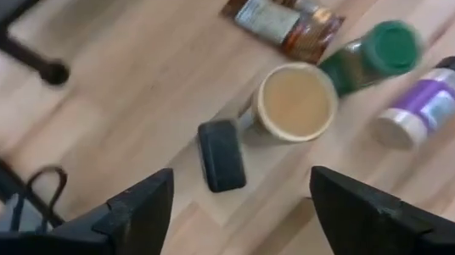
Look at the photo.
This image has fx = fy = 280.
Would the green-lidded jar get closer to the centre if the camera's view shifted right?
a: yes
b: no
Answer:
a
If the arm reached for the image centre instead of the green-lidded jar, which way would it be off from the green-lidded jar, left or right?
a: right
b: left
Answer:
b
